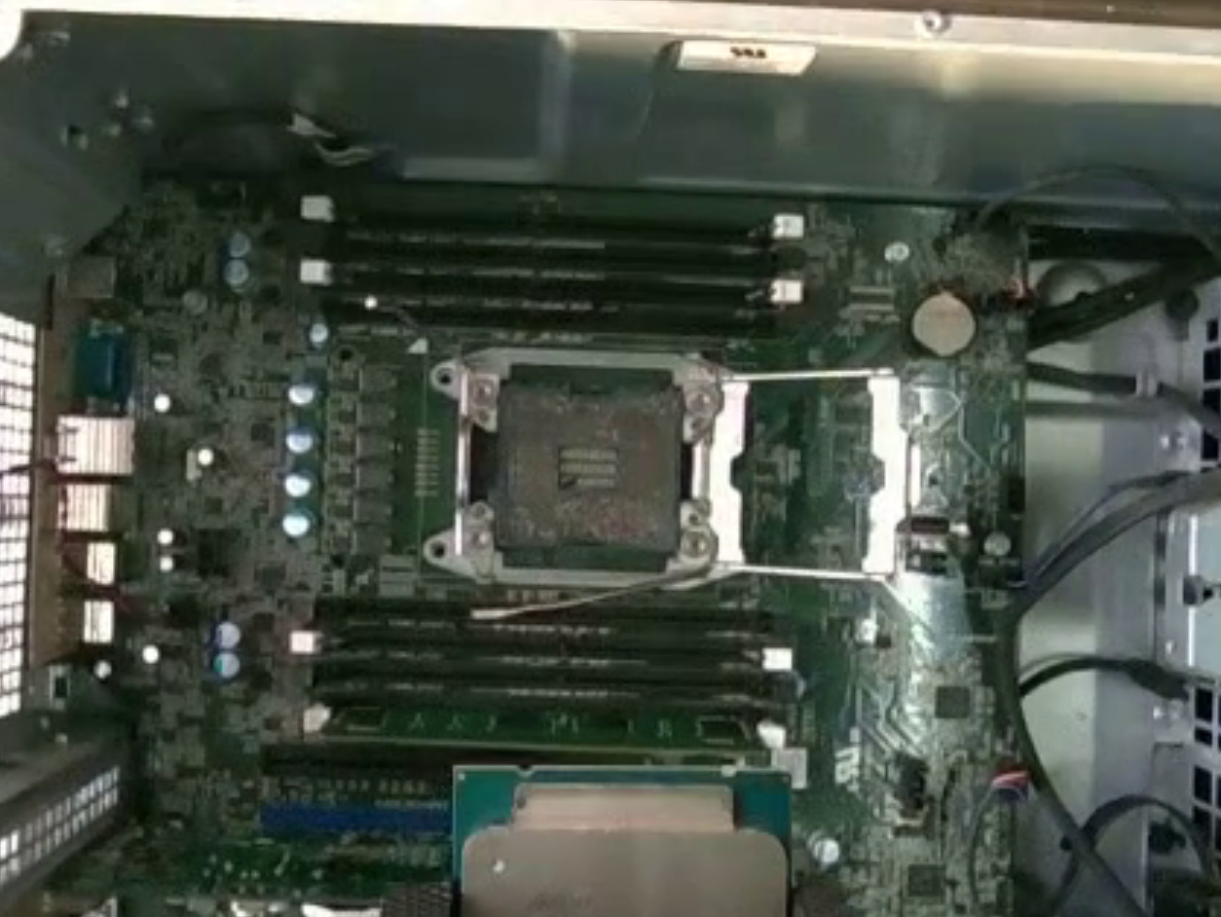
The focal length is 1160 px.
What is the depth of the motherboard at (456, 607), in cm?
37.1
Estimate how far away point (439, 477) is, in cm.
37.3
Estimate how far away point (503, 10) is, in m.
0.228
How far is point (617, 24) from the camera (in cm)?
22.9
